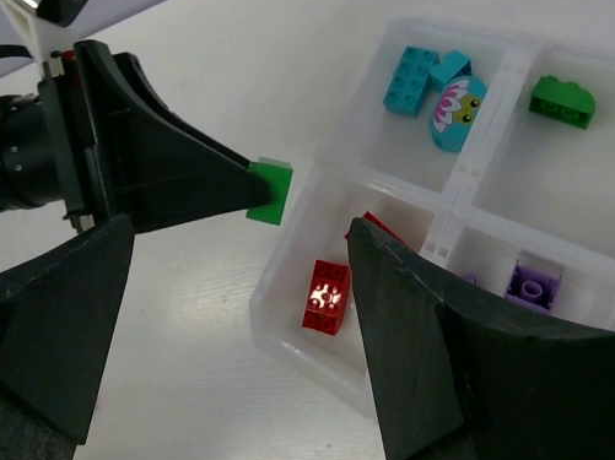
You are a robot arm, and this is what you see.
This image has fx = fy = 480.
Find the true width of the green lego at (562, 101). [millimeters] 33mm
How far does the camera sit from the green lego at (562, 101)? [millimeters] 385mm
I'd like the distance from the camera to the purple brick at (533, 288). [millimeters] 353mm
